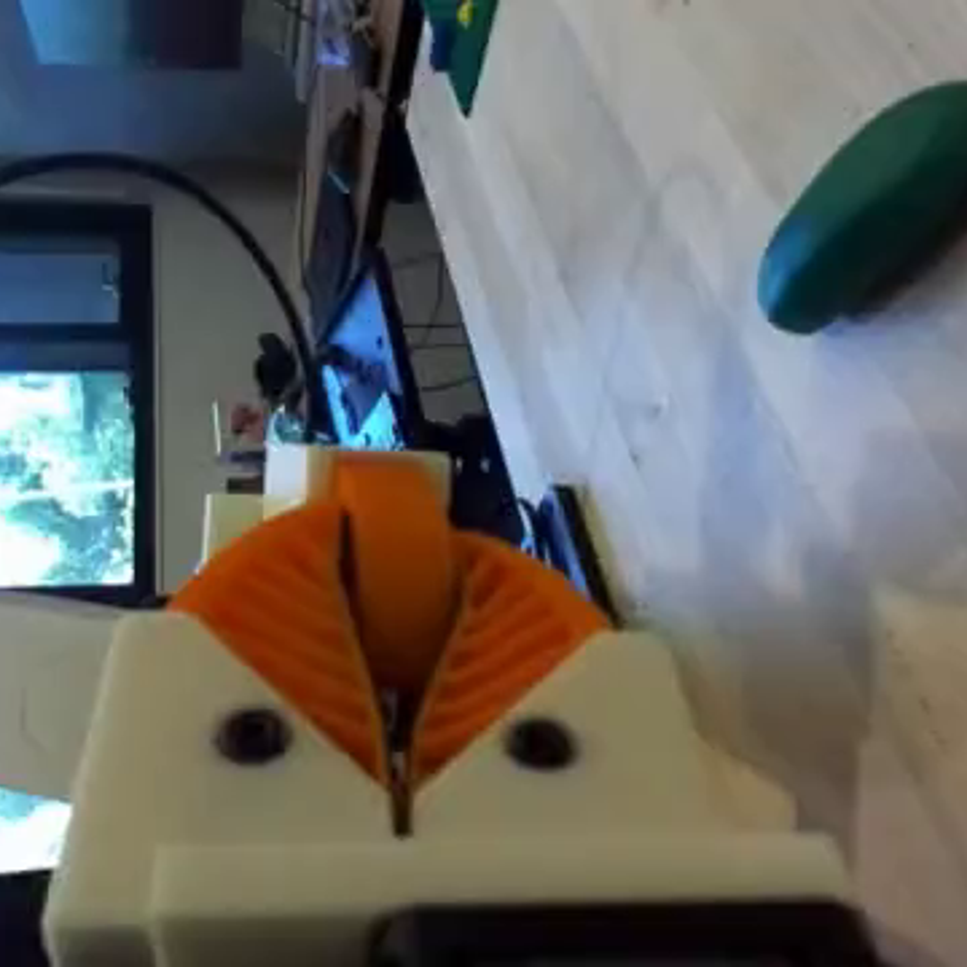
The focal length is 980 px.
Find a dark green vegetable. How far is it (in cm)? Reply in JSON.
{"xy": [882, 200], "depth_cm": 24.7}
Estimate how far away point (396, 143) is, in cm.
137.0
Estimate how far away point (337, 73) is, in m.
1.68
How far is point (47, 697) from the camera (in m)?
0.29
